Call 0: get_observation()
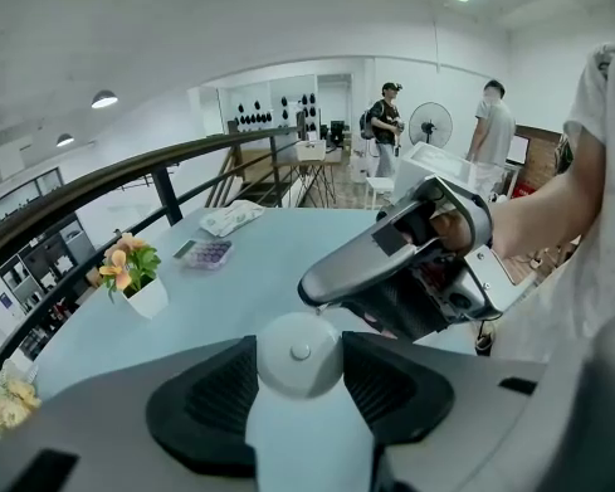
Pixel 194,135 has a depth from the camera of 330.8 cm.
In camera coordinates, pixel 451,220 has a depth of 12.5 cm.
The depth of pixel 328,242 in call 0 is 47.0 cm.
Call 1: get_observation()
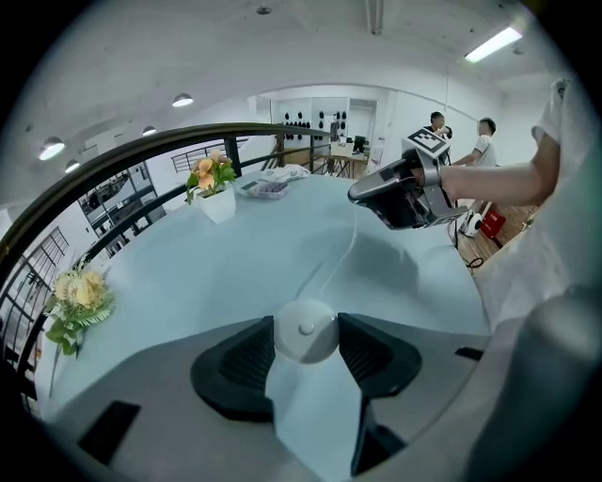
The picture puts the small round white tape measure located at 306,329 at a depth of 8.7 cm.
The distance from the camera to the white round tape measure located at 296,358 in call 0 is 8.7 cm.
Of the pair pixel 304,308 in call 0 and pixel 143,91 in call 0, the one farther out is pixel 143,91 in call 0.
